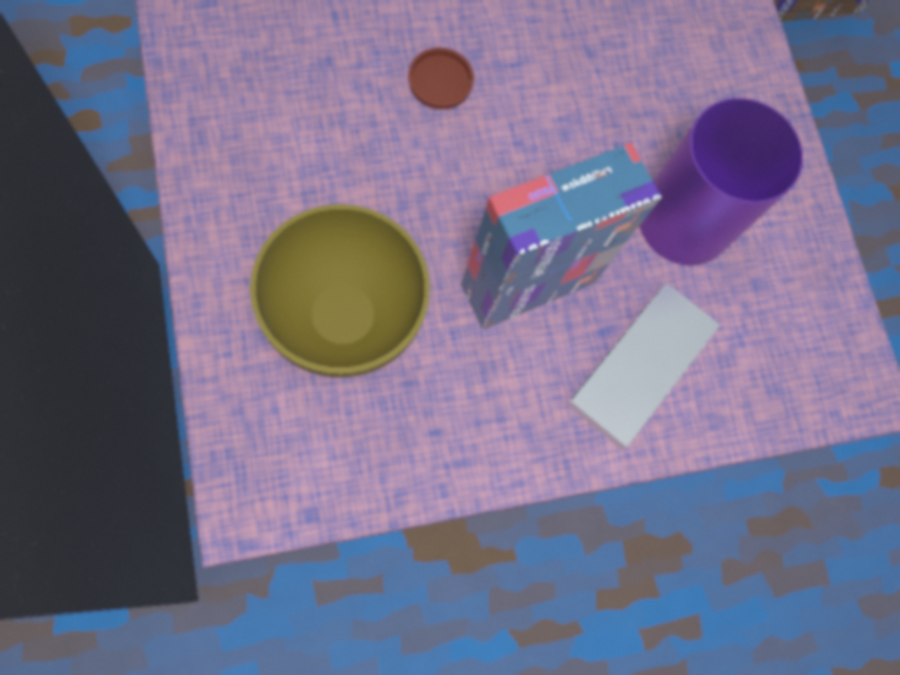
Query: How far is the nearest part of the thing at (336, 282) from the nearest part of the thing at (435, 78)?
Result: 17.6 cm
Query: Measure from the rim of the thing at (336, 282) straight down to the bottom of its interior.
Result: 8.2 cm
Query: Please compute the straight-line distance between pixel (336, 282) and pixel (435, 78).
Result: 25.4 cm
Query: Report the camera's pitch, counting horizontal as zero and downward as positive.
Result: 73°
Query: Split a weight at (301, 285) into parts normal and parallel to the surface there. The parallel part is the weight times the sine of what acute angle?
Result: 43°
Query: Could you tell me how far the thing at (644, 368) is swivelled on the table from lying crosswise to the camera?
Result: 50°
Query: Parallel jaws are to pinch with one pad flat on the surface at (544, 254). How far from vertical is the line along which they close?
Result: 90°
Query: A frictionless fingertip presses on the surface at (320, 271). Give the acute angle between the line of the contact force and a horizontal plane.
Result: 48°
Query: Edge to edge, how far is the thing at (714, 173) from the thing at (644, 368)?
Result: 3.2 cm
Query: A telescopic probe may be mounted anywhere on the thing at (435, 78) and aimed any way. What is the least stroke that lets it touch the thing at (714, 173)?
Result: 21.1 cm
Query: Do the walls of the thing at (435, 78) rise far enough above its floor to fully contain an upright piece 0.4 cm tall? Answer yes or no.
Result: yes
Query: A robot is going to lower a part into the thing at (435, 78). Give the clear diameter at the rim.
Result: 6.3 cm
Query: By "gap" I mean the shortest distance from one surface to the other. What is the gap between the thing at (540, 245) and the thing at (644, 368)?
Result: 5.4 cm
